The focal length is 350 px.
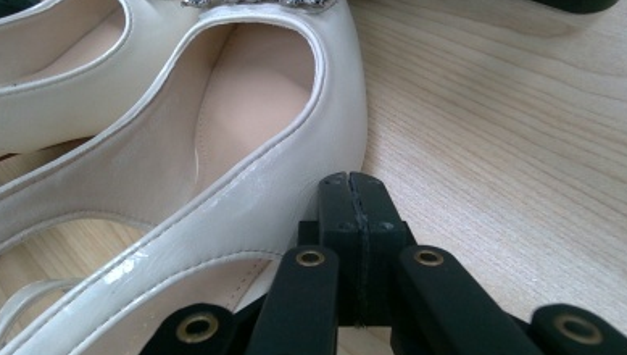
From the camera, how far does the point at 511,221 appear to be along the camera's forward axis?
4.52 inches

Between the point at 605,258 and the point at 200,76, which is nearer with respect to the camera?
the point at 605,258

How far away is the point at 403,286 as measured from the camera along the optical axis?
0.070 metres

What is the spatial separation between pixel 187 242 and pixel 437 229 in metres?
0.082

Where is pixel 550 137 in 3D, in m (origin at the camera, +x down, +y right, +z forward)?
(-0.014, 0.083, 0.120)

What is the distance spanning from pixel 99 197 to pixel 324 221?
0.077 m

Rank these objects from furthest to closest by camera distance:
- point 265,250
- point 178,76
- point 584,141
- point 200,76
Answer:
point 200,76 > point 178,76 > point 584,141 > point 265,250

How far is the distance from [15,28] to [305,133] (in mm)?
155

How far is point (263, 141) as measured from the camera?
145 millimetres

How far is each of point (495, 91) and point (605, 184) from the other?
4.8 cm

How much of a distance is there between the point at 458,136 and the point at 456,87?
0.81 inches

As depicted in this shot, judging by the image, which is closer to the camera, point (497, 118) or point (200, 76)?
point (497, 118)

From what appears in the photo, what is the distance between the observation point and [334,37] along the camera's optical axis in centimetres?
12.5

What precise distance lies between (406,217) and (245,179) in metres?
0.061

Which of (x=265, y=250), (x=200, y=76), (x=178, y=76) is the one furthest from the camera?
(x=200, y=76)

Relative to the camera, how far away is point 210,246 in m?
0.087

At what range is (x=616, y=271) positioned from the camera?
0.103 meters

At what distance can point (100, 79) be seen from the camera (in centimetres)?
13.0

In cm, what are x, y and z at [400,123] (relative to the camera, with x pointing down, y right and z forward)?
(-2.1, 3.4, 13.7)

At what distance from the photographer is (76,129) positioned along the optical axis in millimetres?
134

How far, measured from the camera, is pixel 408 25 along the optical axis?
15.1 cm

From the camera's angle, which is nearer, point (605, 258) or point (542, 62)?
point (605, 258)

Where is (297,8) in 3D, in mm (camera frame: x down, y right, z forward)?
(-61, -6, 127)
